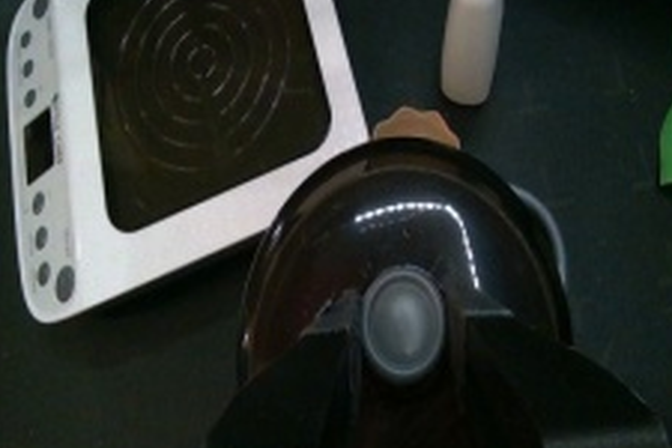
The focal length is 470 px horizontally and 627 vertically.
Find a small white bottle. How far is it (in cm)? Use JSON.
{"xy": [476, 16], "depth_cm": 20.5}
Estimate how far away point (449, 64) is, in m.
0.232
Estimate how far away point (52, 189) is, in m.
0.228
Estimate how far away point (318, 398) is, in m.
0.087
